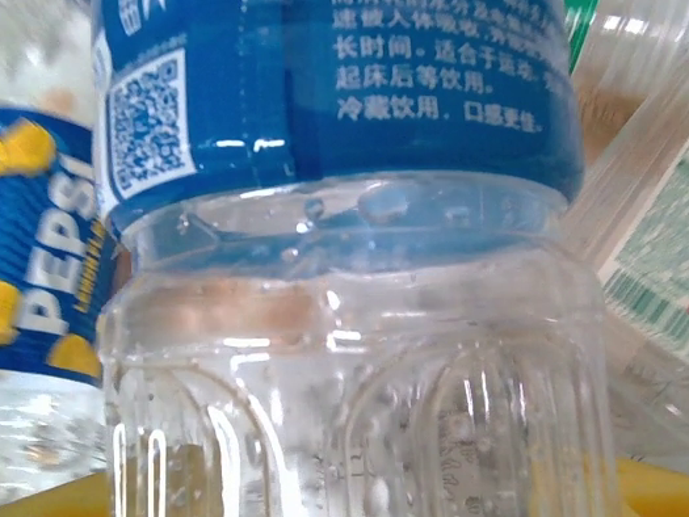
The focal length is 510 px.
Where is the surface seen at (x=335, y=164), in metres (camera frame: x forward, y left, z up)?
(0.068, 0.001, 0.012)

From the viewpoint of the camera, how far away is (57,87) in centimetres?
23.9

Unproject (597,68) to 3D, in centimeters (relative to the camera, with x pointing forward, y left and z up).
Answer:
(16.5, -8.3, 6.2)

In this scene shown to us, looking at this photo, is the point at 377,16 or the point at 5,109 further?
the point at 5,109

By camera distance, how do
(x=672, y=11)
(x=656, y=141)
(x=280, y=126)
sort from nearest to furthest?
(x=280, y=126) < (x=656, y=141) < (x=672, y=11)

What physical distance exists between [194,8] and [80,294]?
9.9 cm

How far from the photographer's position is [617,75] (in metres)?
0.165

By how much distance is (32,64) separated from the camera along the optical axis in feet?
0.811

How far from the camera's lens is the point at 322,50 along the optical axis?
6.8 cm

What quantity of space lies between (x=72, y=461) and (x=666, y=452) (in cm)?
19.0

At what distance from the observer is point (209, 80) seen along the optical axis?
69 millimetres

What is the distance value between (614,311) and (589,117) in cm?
10.9

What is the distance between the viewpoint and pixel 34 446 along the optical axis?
0.177 m

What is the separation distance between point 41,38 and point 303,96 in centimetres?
24.7

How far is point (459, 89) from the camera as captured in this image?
0.232 ft

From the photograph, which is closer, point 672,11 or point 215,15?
point 215,15

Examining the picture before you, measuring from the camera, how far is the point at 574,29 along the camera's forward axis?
15.8cm

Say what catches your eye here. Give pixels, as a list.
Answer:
- ribbed blue-labelled bottle [337,299]
